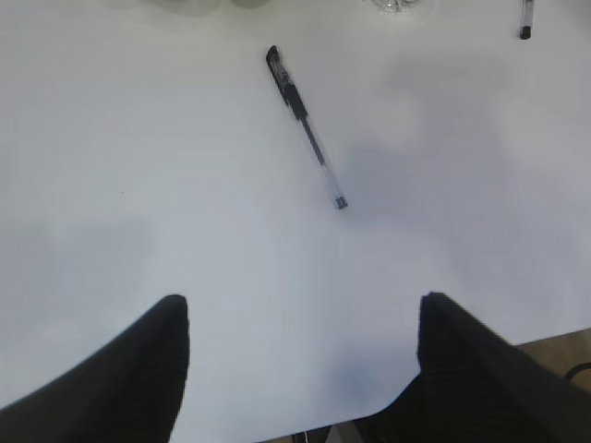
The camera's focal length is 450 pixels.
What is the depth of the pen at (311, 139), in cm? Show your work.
True span ≈ 14.9 cm
Edge pixels: (269, 50), (343, 208)
Span in the image = √((343 - 269)² + (208 - 50)²) = 174 px
Distance from the camera = focal length × true span / span in the image = 450 × 14.9 / 174 = 38.5 cm
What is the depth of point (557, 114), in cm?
39.4
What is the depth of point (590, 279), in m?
0.368
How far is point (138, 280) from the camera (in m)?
0.349
